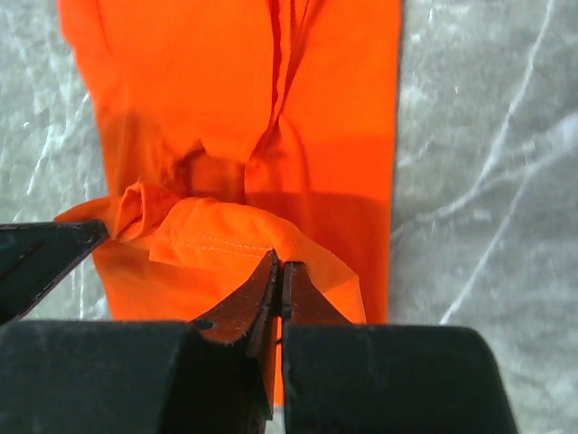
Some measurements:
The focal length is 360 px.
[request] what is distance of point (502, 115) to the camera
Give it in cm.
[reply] It's 17.5 cm away.
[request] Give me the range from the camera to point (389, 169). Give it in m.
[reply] It's roughly 0.199 m from the lens.
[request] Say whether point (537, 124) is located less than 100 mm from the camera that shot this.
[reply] no
